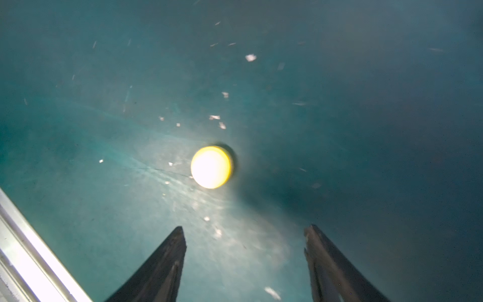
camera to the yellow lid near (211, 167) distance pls Around 14.1 cm.
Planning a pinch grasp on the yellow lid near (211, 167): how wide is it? Around 3.5 cm.
